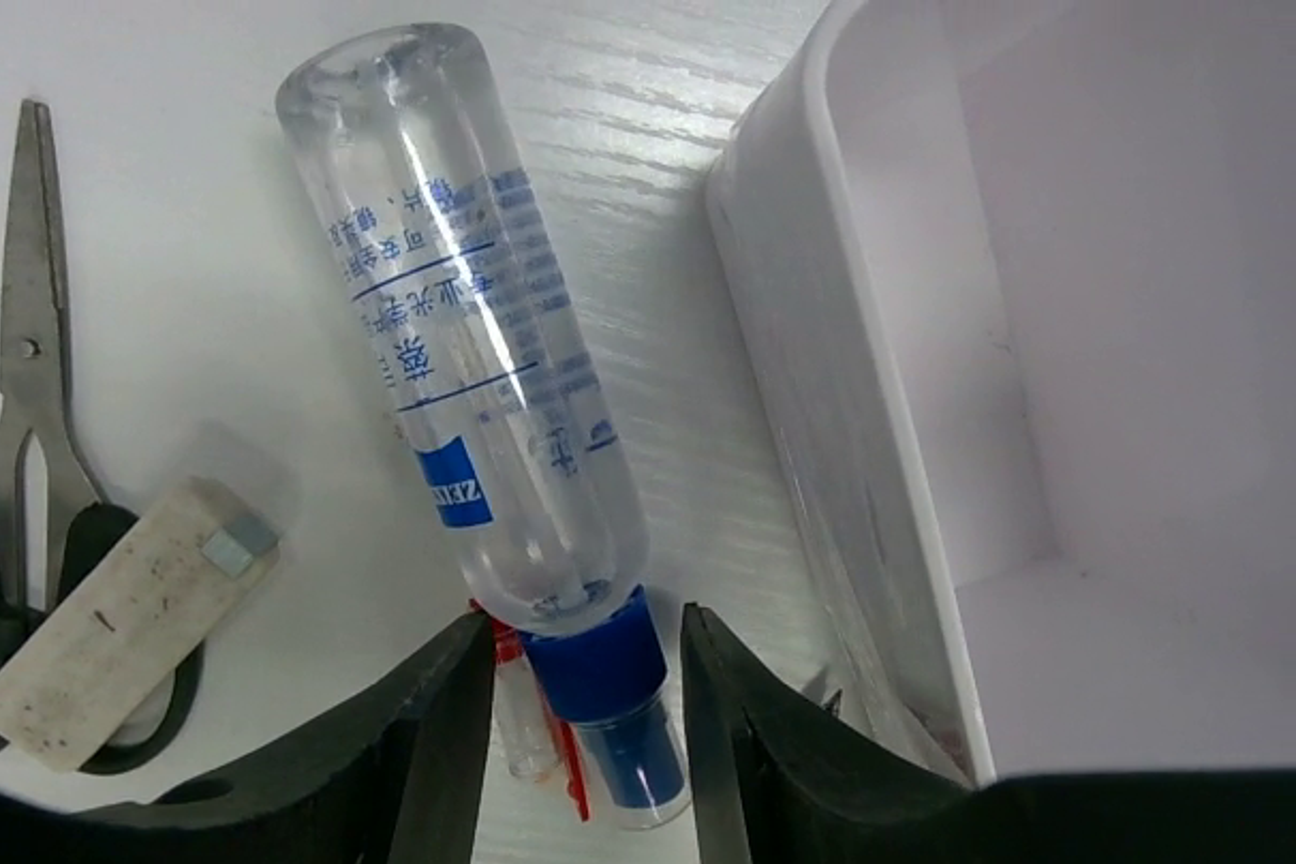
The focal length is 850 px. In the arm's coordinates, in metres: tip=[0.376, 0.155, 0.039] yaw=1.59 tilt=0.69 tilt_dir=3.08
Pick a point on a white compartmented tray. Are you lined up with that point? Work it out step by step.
White compartmented tray: at (1004, 219)
Where the gripper would land if lowered vertically: (586, 628)
Error right in the picture ~ 0.073 m
Error up in the picture ~ 0.070 m
Picture right, in the arm's axes = (cos(yaw), sin(yaw)) = (cos(1.59), sin(1.59)) = (-0.019, 1.000)
Picture up, in the arm's axes = (-sin(yaw), cos(yaw)) = (-1.000, -0.019)
Move = error right * picture right + error up * picture up = 0.073 * (-0.019, 1.000) + 0.070 * (-1.000, -0.019) = (-0.071, 0.072) m
New position = tip + move = (0.376, 0.155) + (-0.071, 0.072) = (0.305, 0.227) m
Distance to move = sqrt((-0.071)**2 + 0.072**2) = 0.101 m
Lined up (within 0.02 m)? 0.101 >= 0.02, so no
